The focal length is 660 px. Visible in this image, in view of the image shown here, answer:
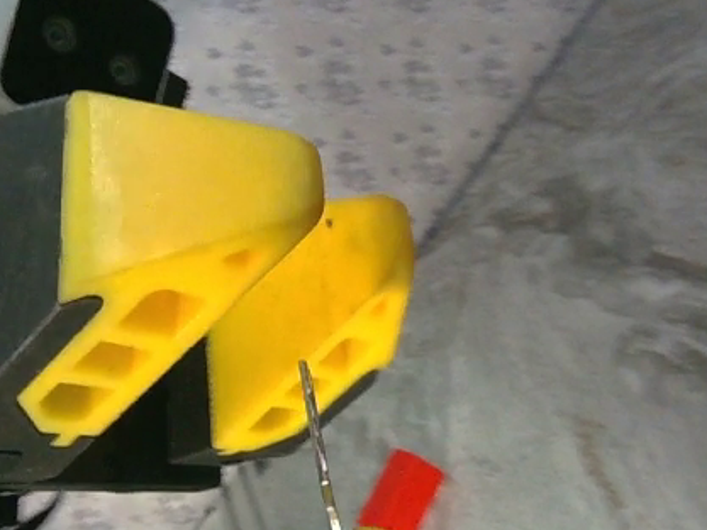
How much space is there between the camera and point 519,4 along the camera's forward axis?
28.51 inches

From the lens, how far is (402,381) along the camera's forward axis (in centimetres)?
56.2

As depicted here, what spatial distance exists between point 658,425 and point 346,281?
284 mm

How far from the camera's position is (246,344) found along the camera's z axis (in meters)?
0.139

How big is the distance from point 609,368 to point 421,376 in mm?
181

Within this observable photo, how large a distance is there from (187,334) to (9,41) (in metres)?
0.092

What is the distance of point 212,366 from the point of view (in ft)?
0.475

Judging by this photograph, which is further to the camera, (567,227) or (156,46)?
(567,227)

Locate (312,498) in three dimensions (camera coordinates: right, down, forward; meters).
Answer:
(-0.035, 0.204, 0.562)

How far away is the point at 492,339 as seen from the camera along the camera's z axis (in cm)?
50.1

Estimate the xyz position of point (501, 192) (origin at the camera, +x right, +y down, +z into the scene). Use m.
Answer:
(0.138, -0.067, 0.632)

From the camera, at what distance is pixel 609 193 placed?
1.643 ft

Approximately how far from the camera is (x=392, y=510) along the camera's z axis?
429 mm

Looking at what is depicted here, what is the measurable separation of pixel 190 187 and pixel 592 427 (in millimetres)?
340

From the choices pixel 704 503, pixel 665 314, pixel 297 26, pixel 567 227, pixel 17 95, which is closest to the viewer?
pixel 17 95

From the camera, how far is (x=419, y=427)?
0.503 meters

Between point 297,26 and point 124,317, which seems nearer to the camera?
point 124,317
